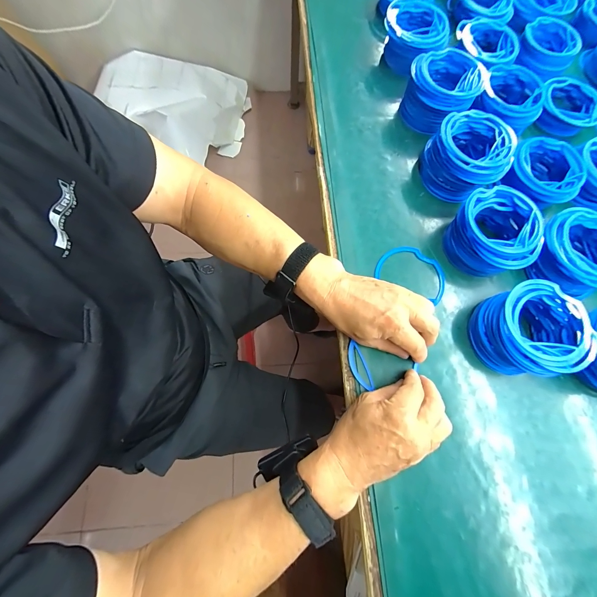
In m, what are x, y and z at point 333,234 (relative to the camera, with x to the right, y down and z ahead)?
(0.049, -0.091, 0.389)

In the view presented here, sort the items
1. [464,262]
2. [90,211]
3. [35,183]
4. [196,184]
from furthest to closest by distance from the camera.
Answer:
1. [464,262]
2. [196,184]
3. [90,211]
4. [35,183]

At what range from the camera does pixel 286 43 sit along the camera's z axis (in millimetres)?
1224

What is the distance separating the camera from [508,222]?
1.249ft

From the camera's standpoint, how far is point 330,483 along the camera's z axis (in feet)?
0.83

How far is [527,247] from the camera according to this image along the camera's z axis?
33.6cm

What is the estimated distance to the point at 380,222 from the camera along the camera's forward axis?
15.61 inches

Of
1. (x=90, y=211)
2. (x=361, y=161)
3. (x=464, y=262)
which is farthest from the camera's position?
(x=361, y=161)

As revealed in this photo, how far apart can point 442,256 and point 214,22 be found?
59.20 inches

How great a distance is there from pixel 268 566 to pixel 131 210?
0.35m

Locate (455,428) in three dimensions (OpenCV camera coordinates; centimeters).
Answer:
(18.6, 15.3, 32.3)

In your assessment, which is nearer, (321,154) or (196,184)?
(196,184)

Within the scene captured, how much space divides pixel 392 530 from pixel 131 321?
35.9 cm

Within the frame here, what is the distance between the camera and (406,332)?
289 mm

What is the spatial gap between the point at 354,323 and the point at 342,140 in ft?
1.01

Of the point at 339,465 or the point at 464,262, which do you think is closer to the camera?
the point at 339,465

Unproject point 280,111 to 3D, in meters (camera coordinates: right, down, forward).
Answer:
(-0.094, -0.982, 1.437)

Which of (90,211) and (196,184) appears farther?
(196,184)

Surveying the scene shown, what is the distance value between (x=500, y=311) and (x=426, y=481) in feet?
0.71

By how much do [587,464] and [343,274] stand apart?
0.36 meters

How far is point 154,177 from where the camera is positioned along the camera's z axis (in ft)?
0.88

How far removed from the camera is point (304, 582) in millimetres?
696

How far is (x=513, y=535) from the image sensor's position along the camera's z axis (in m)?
0.29
